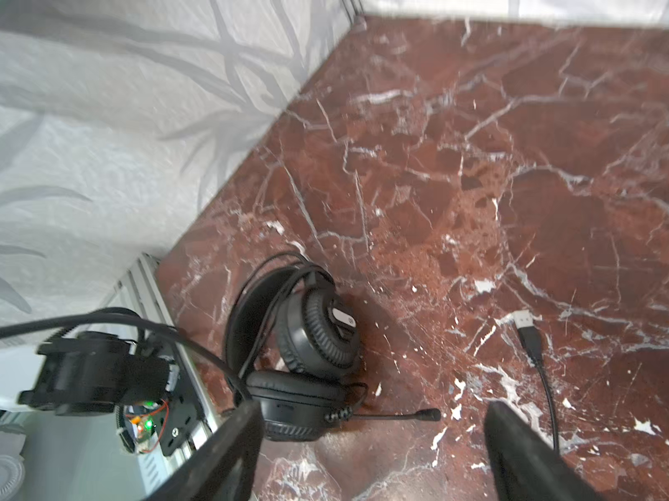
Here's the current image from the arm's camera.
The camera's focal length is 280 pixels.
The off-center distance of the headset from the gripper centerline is 76 millimetres left.
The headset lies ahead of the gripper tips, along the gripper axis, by 174 millimetres.
